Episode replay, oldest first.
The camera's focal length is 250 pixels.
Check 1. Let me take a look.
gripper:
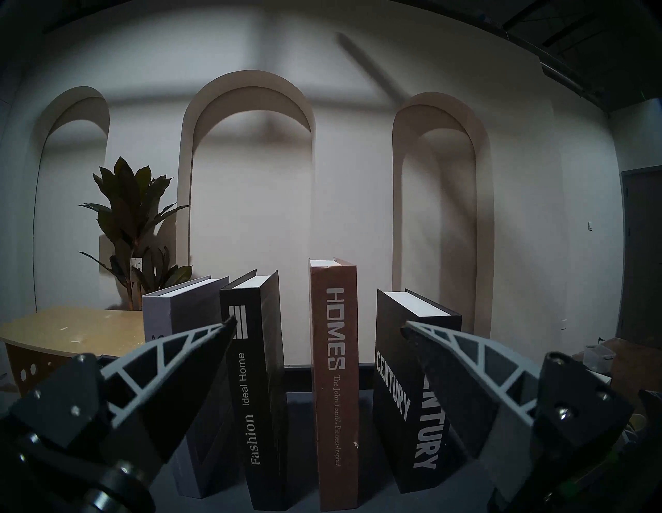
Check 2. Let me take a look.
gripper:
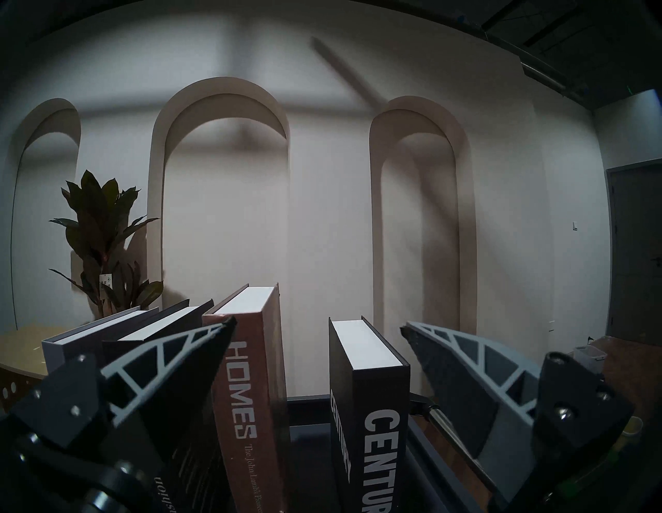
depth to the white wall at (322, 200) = 1.5 m
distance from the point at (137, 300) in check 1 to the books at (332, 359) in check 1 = 1.5 m
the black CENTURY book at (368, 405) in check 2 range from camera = 0.2 m
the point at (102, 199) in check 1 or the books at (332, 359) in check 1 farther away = The point at (102, 199) in check 1
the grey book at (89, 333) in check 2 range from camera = 0.2 m
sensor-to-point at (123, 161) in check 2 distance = 1.2 m
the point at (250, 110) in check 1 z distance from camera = 1.6 m
